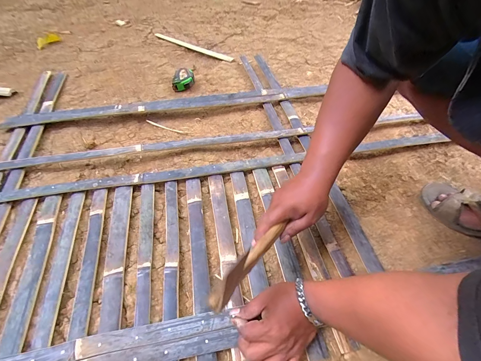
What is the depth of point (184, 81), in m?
0.799
